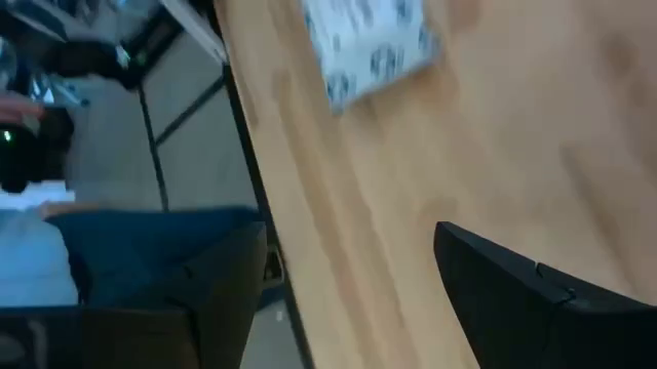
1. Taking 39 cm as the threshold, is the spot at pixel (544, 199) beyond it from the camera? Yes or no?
no
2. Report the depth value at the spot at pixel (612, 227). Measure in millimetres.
242 mm
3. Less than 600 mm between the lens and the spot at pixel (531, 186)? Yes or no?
yes
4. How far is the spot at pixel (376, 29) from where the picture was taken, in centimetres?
28.6 cm
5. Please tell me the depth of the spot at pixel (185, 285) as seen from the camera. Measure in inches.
2.5 in
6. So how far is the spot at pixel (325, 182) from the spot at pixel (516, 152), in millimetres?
203 mm
